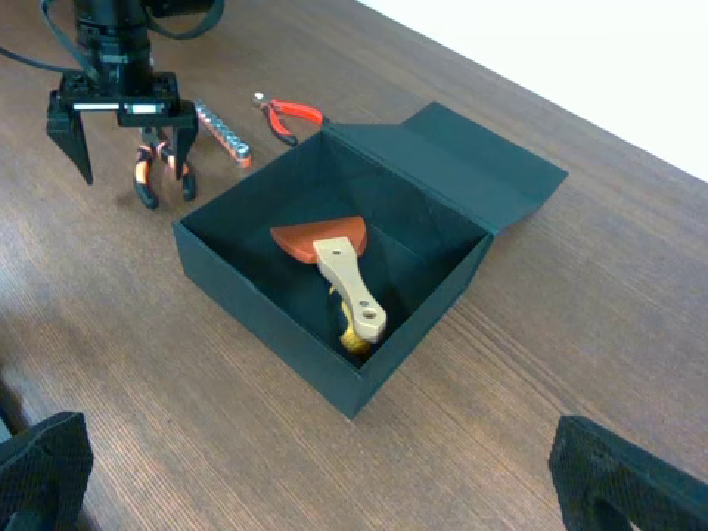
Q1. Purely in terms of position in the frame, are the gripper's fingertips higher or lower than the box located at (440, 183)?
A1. lower

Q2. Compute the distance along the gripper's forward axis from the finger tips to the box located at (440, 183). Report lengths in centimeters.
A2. 38 cm

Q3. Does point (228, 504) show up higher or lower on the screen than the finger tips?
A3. lower

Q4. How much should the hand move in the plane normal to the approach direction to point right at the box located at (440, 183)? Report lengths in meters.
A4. right by 0.11 m; down by 0.05 m

